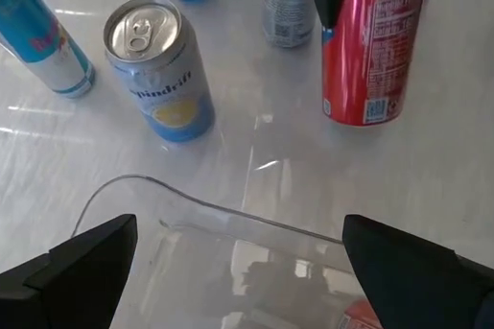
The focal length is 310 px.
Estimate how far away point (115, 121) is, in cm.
33.4
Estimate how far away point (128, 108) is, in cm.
33.6
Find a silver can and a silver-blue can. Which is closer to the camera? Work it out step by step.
Silver can: pixel (149, 33), depth ≈ 20.7 cm
Silver-blue can: pixel (18, 20), depth ≈ 24.9 cm
Comparison: 20.7 < 24.9
Closer: silver can
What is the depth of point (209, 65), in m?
0.340
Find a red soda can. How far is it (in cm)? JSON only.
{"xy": [370, 27], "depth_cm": 20.4}
